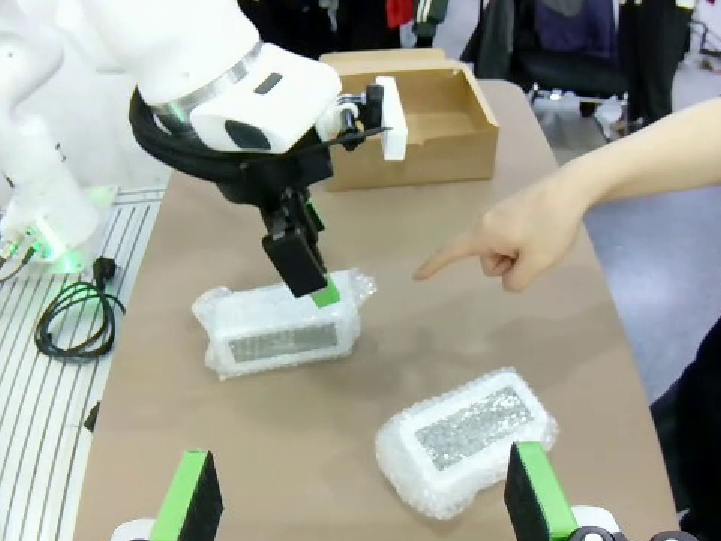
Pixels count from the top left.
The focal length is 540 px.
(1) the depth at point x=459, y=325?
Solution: 60 centimetres
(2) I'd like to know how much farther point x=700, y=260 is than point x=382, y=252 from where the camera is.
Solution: 116 centimetres
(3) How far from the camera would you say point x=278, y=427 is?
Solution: 53 centimetres
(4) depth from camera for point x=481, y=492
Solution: 47 centimetres
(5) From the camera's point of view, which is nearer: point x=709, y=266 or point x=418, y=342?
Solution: Point x=418, y=342
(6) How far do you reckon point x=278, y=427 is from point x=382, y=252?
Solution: 26 centimetres
